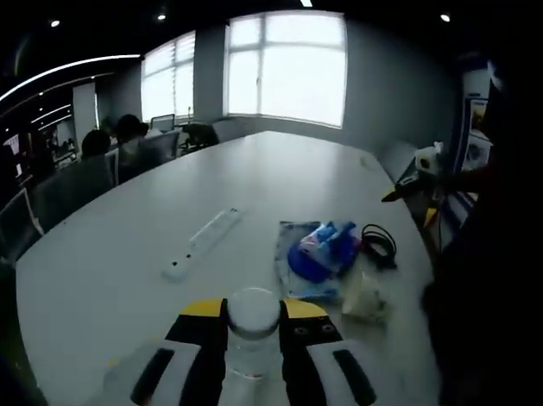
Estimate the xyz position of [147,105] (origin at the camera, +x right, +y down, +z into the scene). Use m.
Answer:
(-2.653, -2.163, 2.867)

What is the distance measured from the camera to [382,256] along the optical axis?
33.7 cm

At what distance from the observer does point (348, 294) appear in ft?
0.87

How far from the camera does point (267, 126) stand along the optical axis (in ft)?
7.71

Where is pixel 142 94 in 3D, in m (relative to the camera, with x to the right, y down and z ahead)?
(-2.800, -2.466, 2.760)

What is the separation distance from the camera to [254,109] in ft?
7.75

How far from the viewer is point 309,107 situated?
6.767 ft

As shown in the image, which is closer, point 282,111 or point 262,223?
point 262,223

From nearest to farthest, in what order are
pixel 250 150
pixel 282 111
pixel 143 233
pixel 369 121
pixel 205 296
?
pixel 205 296 → pixel 143 233 → pixel 250 150 → pixel 369 121 → pixel 282 111

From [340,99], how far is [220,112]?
5.682ft

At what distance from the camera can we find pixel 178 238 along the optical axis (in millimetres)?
378

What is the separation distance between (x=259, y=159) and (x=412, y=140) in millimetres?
1945

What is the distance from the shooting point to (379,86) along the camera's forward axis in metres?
1.48

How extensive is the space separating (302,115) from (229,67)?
4.392 ft

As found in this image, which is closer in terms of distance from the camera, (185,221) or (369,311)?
(369,311)

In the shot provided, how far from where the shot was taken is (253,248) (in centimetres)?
36.4

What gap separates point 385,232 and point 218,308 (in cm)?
46.1

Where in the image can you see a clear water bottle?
[253, 327]
